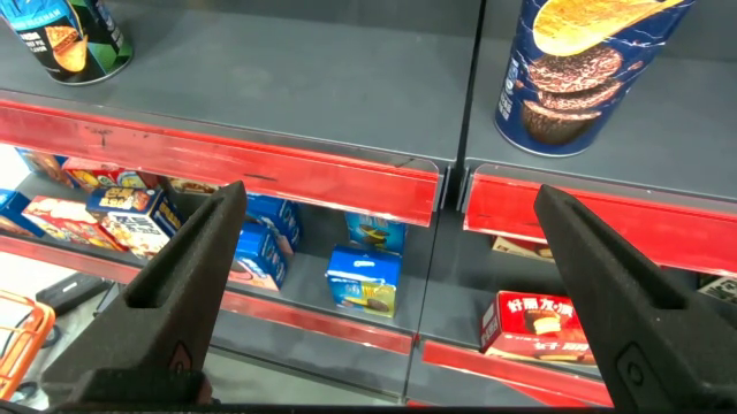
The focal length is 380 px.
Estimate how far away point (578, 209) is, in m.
0.105
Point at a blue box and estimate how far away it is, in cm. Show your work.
Pixel: (363, 276)
Endpoints: (327, 276), (397, 286)
Span in the image = sqrt((397 - 327)^2 + (286 - 276)^2) = 71 px
Real span: about 9.7 cm
Depth = focal length * real span / span in the image = 380 * 9.7 / 71 = 51.9 cm
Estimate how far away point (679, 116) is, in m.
0.260
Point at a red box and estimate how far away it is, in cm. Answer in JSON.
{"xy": [541, 324], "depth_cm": 48.1}
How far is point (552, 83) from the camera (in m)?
0.219
